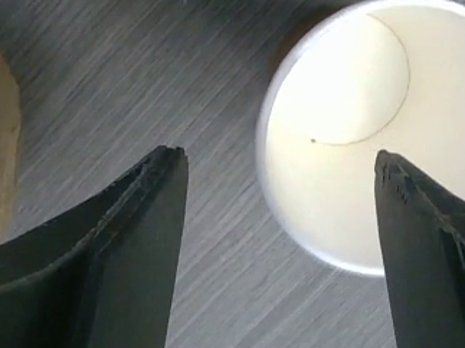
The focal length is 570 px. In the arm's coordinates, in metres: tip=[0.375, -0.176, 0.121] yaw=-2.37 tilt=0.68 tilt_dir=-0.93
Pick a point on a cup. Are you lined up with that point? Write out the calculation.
Cup: at (413, 76)
Spot straight below the gripper: (274, 144)
Gap right in the picture: about 0.069 m
Gap up in the picture: about 0.004 m
Picture right, in the arm's axes = (cos(yaw), sin(yaw)) = (cos(-2.37), sin(-2.37)) = (-0.717, -0.697)
Picture up, in the arm's axes = (-sin(yaw), cos(yaw)) = (0.697, -0.717)
Move = gap right * picture right + gap up * picture up = 0.069 * (-0.717, -0.697) + 0.004 * (0.697, -0.717) = (-0.047, -0.051) m
Target = tip + move = (0.375, -0.176) + (-0.047, -0.051) = (0.328, -0.227) m
Distance to move = sqrt((-0.047)^2 + (-0.051)^2) = 0.069 m
Lined up (within 0.02 m)? 0.069 >= 0.02, so no
